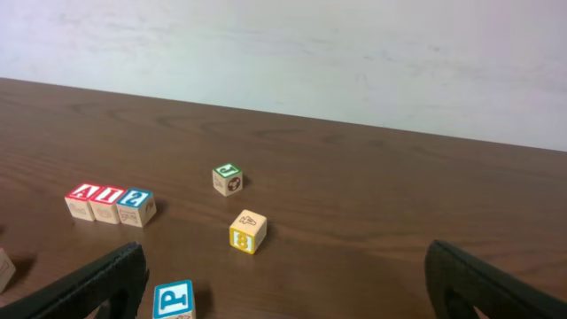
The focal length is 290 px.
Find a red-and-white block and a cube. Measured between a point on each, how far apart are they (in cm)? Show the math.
Red-and-white block: pixel (77, 198), depth: about 32.1 cm
Cube: pixel (227, 173), depth: about 38.2 cm
Gap in the image plane: about 16.0 cm
Depth gap = 38.2 - 32.1 = 6.1 cm
Total distance = sqrt(gap in the image plane^2 + depth gap^2) = sqrt(16.0^2 + 6.1^2) = 17.1 cm
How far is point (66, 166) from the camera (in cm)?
42.2
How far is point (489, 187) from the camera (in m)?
0.45
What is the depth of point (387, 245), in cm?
33.4
